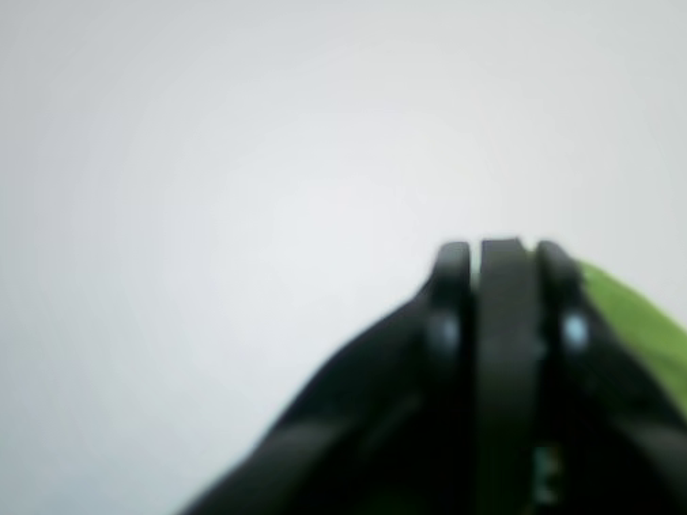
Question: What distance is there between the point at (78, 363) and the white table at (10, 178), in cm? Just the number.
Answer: 3.3

